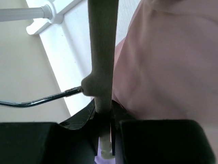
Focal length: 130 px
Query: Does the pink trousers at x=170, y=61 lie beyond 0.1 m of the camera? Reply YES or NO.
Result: YES
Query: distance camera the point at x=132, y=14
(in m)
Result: About 0.228 m
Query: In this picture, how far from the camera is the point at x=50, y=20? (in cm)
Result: About 35.6 cm
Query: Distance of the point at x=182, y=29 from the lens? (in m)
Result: About 0.179 m
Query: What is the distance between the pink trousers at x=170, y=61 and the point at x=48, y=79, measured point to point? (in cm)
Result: About 46.9 cm
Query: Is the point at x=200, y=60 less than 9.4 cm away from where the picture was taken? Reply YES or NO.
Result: NO
